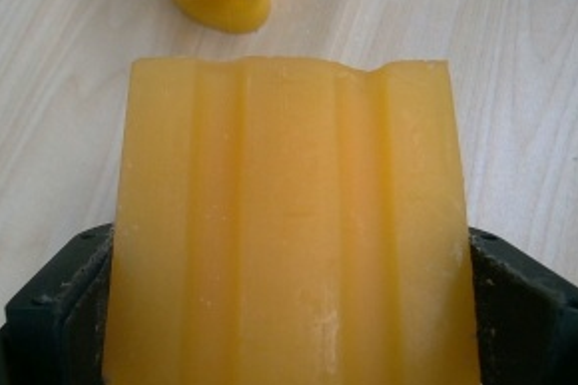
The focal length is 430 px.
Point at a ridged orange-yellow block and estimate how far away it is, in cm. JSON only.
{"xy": [291, 350], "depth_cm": 7.5}
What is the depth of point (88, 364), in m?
0.07
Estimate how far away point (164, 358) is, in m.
0.08
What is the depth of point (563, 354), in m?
0.07
